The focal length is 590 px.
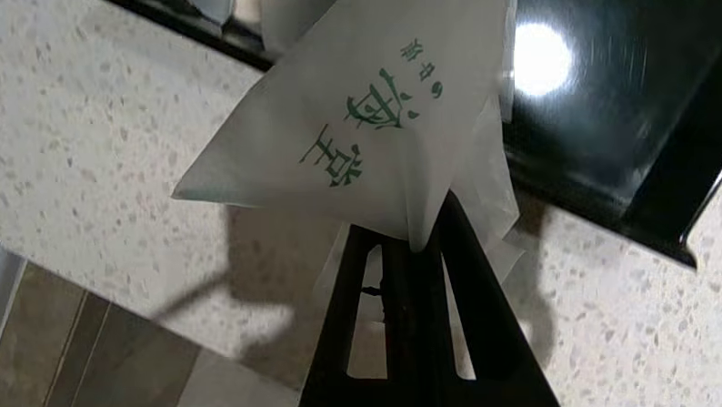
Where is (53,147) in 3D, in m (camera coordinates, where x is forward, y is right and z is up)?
(0.233, -0.121, 0.022)

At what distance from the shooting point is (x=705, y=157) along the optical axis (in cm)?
17.5

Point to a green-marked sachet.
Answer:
[376,108]

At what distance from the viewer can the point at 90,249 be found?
0.237 meters

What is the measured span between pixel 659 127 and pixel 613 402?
0.340 feet

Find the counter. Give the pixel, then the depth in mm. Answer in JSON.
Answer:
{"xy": [75, 137], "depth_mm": 232}

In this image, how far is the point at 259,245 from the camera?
0.757 ft

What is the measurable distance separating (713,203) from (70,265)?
248 millimetres

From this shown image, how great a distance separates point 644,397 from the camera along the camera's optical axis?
221mm

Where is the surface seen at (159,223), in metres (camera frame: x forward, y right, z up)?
(0.234, -0.080, -0.008)

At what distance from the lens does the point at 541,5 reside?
0.669 feet

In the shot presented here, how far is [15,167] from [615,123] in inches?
8.94

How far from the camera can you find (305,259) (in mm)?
230

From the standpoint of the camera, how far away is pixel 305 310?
23.4 centimetres

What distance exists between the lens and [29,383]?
21.42 inches

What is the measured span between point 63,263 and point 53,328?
1.118 ft
